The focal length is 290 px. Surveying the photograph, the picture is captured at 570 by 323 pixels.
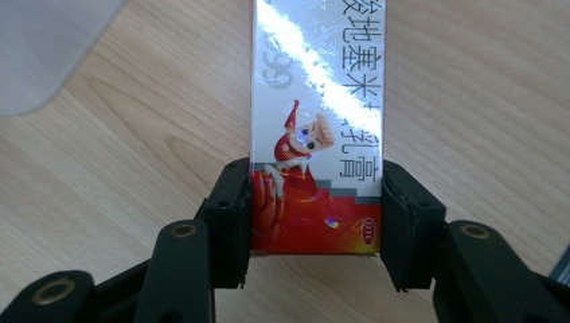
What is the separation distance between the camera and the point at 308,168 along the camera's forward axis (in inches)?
3.49

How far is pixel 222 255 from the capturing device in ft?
0.24

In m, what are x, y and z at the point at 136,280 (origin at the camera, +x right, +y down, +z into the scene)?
(-0.034, 0.027, 0.066)

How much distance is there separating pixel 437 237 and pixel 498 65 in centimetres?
11.3

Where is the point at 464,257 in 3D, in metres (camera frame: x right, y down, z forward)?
(0.037, 0.020, 0.060)

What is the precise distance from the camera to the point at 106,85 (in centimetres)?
14.2

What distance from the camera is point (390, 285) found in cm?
13.4

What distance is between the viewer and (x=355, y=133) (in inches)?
3.48

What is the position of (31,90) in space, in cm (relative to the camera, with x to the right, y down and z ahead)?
(-12.4, -3.4, 14.2)

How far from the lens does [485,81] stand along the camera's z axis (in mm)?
139

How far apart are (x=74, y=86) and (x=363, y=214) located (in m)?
0.15

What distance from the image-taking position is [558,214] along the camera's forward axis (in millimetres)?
135

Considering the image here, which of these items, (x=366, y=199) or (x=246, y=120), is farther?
(x=246, y=120)

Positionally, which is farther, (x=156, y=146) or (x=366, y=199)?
(x=156, y=146)

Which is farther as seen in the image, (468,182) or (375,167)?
(468,182)

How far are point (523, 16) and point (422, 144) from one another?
3.16 inches

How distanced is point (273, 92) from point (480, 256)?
66mm

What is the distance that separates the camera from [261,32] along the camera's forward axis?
89 mm

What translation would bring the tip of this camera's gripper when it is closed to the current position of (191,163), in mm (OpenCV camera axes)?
(-53, -5, 26)

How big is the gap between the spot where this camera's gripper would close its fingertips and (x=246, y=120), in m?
0.05

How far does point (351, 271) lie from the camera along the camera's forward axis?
13.5 centimetres

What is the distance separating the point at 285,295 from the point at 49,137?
0.14 metres

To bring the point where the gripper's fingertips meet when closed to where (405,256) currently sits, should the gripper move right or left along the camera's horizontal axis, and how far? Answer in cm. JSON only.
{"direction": "right", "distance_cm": 2.2}

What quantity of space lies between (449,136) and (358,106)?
0.07 meters

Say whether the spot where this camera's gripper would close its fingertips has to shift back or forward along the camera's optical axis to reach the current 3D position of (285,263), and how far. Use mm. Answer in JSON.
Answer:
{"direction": "forward", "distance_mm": 23}
